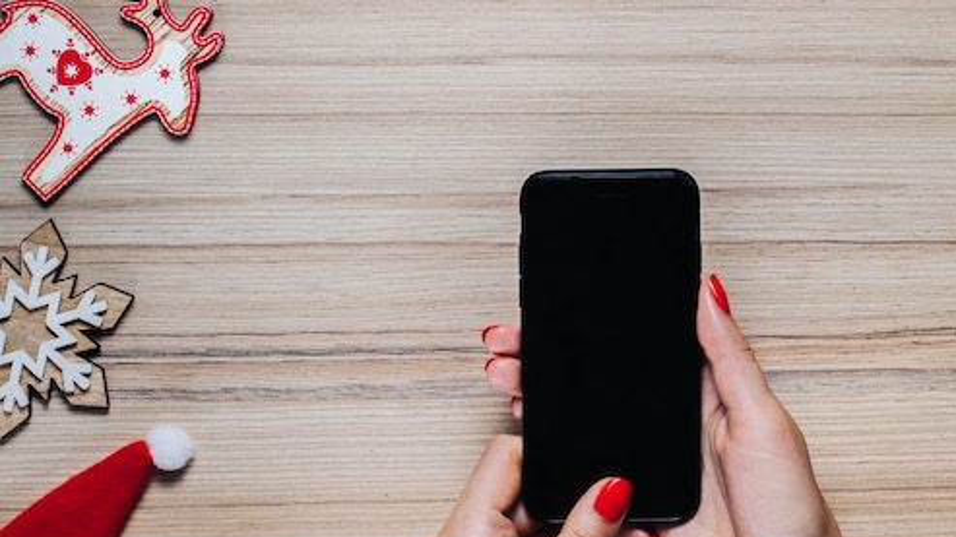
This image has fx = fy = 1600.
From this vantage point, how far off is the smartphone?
24.8 inches.
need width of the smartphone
2.7 inches.
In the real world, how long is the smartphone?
5.4 inches.
